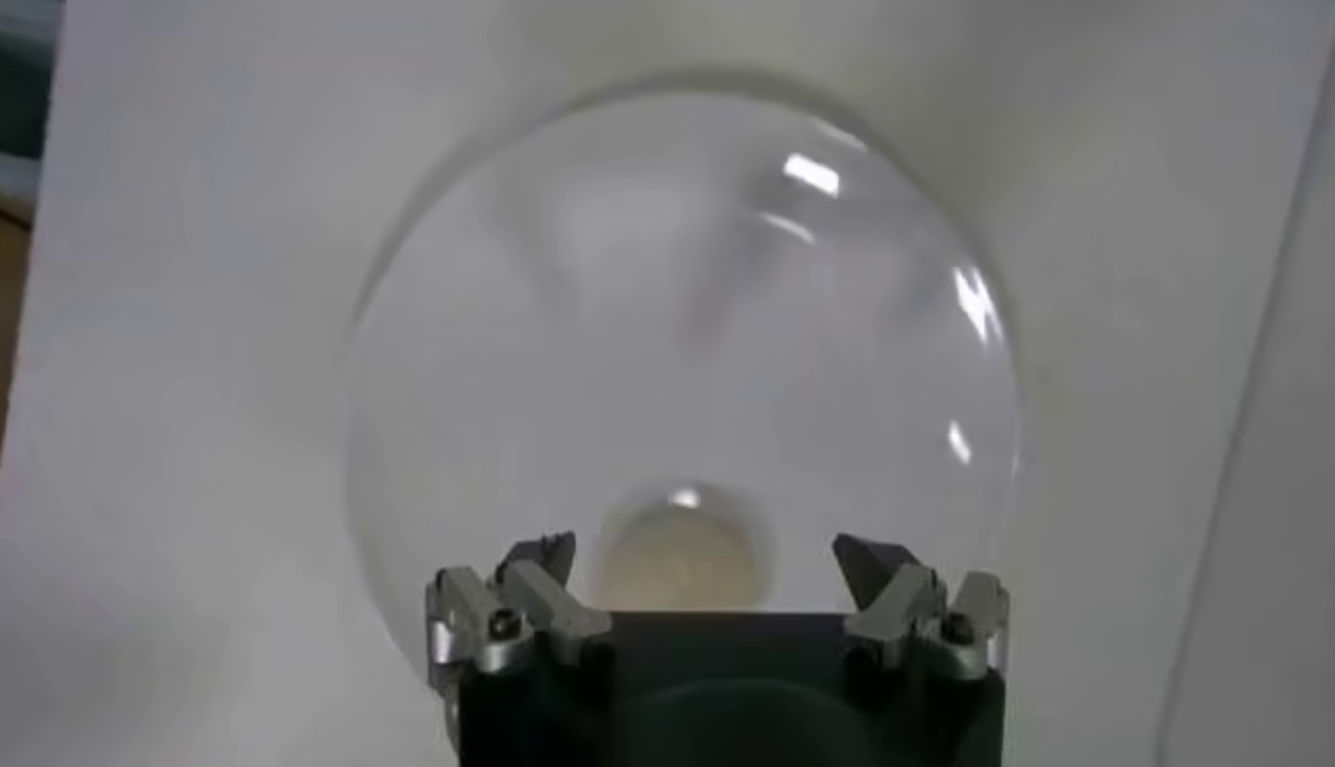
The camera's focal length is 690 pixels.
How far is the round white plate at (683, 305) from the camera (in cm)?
33.4
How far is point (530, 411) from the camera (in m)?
0.322
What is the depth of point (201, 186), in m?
0.298
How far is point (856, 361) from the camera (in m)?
0.343
